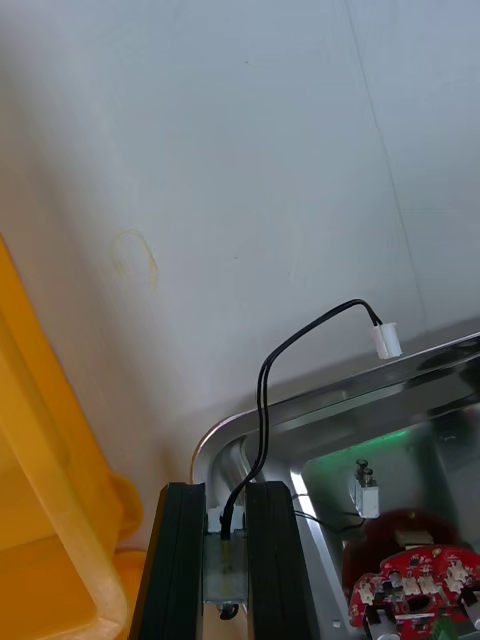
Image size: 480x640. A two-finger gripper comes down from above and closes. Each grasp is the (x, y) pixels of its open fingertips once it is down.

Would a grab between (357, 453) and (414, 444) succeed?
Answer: No

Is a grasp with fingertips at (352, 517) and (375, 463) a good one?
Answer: Yes

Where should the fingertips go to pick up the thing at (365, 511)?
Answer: [[338, 492], [390, 489]]

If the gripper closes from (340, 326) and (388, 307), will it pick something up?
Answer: Yes

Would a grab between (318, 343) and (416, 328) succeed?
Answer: Yes

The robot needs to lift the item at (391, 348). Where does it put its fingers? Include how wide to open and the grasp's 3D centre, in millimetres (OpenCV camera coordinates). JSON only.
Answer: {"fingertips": [[340, 362], [399, 293]], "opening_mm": 47, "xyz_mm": [74, 10, 209]}

